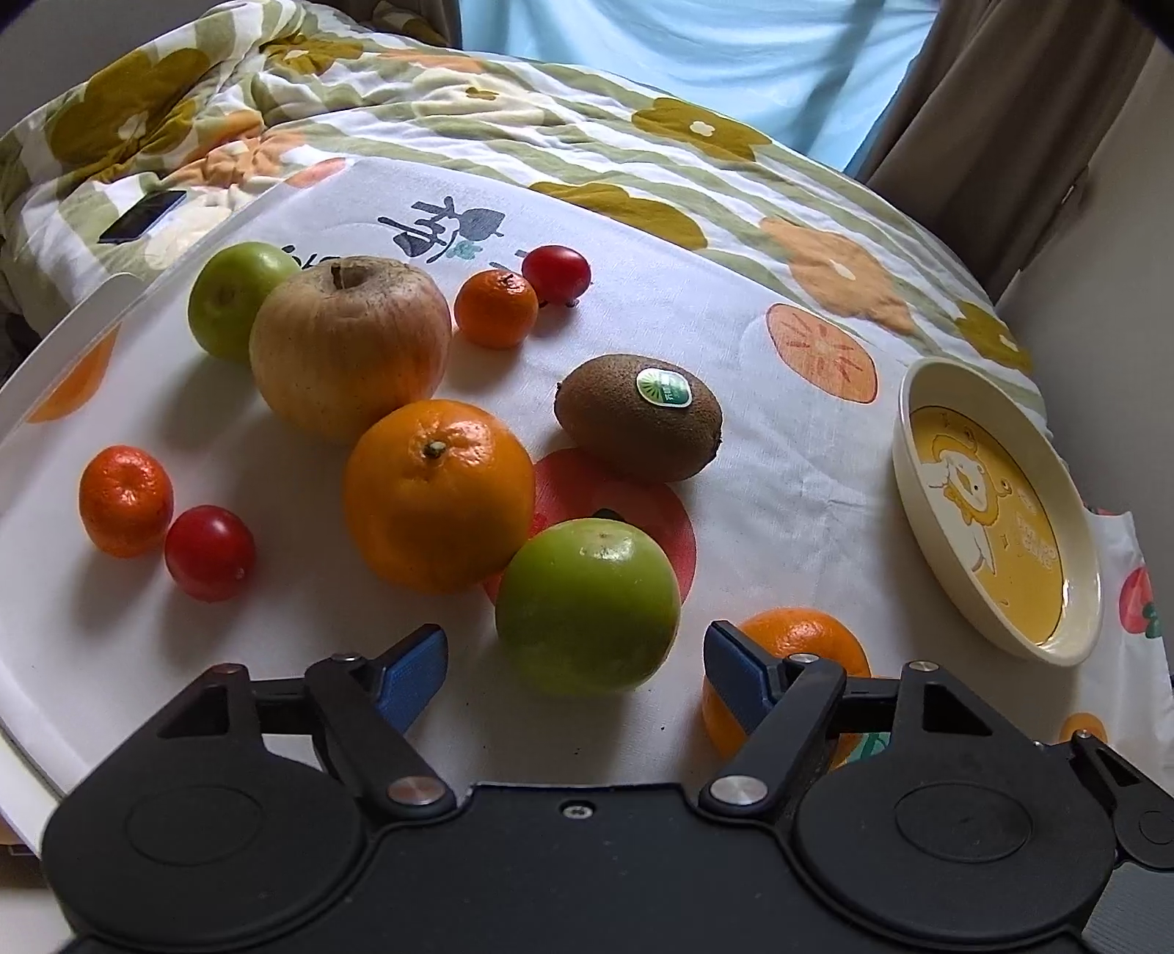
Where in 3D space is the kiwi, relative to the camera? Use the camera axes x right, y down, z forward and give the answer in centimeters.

(2.7, -2.5, 19.3)

